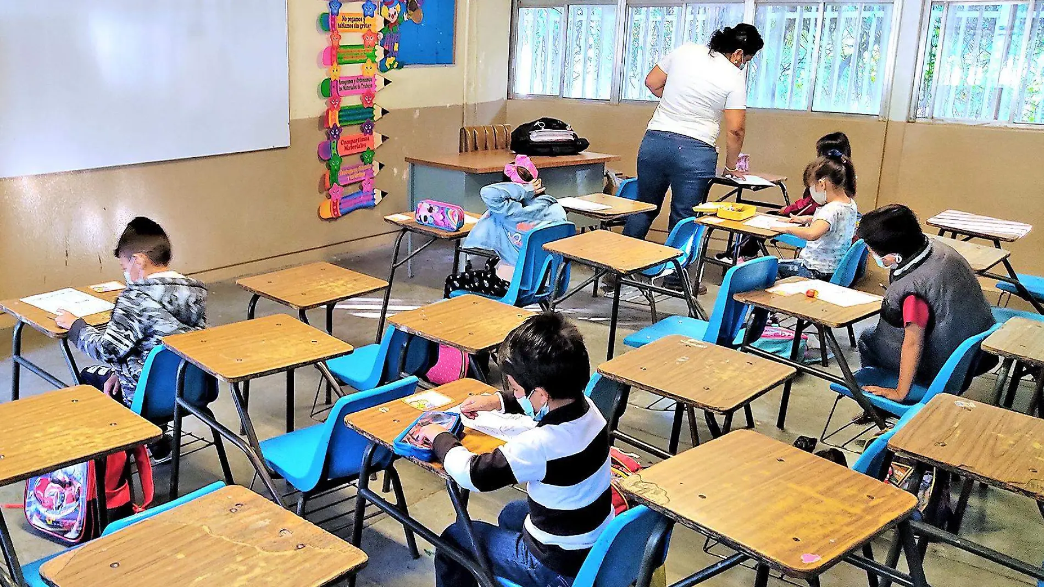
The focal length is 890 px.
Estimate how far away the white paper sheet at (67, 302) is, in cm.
325.2
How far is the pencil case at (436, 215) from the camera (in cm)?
478.1
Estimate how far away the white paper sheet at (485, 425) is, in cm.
216.4
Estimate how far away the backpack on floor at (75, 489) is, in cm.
265.6
